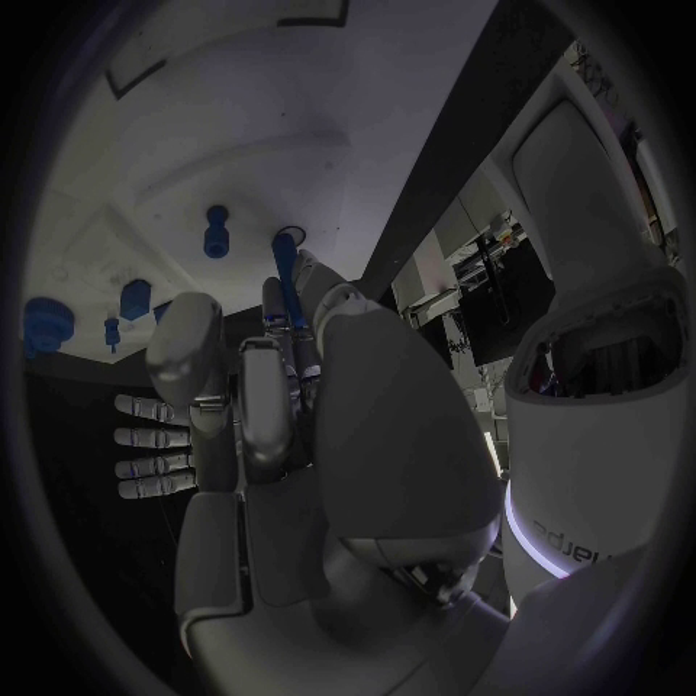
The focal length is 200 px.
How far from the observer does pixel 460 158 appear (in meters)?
0.102

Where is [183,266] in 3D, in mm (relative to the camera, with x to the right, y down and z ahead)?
(-109, -44, 103)

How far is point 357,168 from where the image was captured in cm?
9.6

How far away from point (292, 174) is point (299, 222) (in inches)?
1.33

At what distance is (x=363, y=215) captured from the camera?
136 mm

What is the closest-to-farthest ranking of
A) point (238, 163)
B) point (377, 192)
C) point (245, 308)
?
point (238, 163)
point (377, 192)
point (245, 308)

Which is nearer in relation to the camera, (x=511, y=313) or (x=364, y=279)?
(x=364, y=279)

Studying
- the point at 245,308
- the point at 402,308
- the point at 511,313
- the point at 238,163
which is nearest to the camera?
the point at 238,163

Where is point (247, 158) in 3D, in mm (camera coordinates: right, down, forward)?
(-42, -67, 65)

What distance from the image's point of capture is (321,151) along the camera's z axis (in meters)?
0.076

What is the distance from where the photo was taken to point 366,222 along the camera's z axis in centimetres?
14.6

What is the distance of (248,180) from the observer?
0.075 meters

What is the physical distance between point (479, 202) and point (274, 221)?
987 mm

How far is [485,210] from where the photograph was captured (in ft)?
2.154

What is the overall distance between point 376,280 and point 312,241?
0.497 feet

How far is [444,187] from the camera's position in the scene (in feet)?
0.424

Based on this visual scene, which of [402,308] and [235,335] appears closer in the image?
[235,335]

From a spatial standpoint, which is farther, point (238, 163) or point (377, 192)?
point (377, 192)

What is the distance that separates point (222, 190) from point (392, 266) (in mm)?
214

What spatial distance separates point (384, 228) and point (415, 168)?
59mm

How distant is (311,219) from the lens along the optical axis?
117 mm

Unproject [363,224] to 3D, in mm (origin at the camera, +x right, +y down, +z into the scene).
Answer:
(17, -80, 147)

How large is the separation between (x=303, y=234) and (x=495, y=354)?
3.669ft
